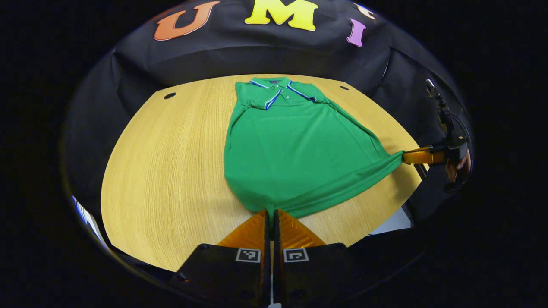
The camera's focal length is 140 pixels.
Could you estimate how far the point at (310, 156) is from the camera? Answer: 0.245 m.
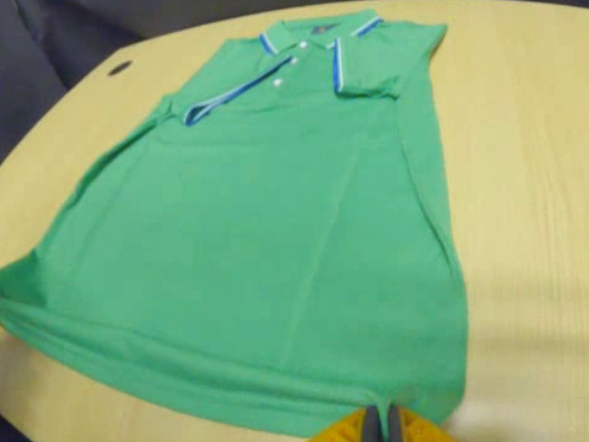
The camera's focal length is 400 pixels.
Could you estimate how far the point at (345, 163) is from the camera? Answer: 0.301 m.
